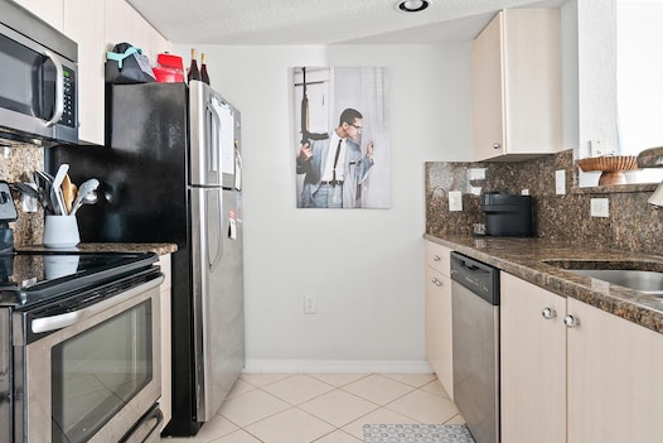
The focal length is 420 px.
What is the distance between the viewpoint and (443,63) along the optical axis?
9.24 feet

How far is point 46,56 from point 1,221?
0.62 metres

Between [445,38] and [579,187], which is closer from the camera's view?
[579,187]

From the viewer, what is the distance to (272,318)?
2.83 metres

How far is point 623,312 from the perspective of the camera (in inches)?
34.1

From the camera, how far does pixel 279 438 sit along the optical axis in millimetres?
2025

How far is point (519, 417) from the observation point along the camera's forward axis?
1400 mm

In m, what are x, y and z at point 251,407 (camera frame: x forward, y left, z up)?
(2.34, 0.44, -1.02)

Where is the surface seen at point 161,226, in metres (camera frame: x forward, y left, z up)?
(1.97, 0.80, -0.02)

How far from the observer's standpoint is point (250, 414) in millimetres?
2252

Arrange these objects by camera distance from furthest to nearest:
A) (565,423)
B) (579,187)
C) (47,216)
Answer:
(579,187) → (47,216) → (565,423)

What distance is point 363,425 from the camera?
6.98ft

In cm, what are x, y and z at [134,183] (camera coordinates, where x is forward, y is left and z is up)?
(198, 93, 18)

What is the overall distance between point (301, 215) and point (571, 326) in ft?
6.40

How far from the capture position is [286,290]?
9.30 ft

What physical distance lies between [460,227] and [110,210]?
2107mm

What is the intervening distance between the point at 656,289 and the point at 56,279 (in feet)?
5.96

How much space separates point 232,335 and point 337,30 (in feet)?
6.29

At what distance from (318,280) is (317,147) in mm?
893

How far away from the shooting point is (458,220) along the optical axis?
9.36 ft

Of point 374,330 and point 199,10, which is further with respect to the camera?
point 374,330

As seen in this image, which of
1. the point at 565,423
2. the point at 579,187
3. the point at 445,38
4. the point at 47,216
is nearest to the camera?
the point at 565,423
